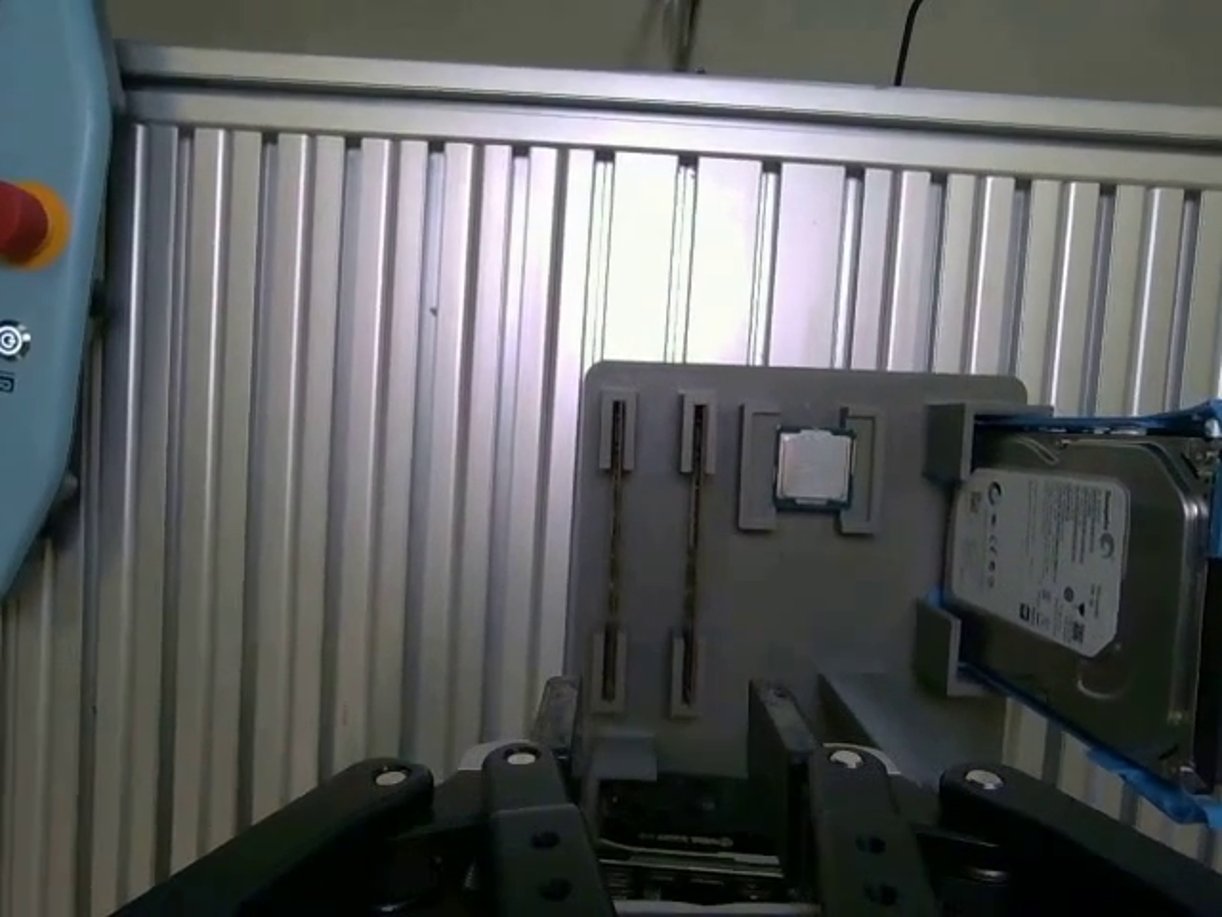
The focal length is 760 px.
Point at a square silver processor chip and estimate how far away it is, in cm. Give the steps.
Location: (812, 457)
Edges: (811, 509), (817, 429)
Size in pixels = √((817 - 811)² + (509 - 429)²) = 80 px
Physical size ≈ 3.6 cm
Distance from the camera = focal length × physical size / size in pixels = 760 × 3.6 / 80 = 34.2 cm
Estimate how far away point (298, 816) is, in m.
0.092
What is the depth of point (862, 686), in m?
0.349
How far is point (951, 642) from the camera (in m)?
0.319
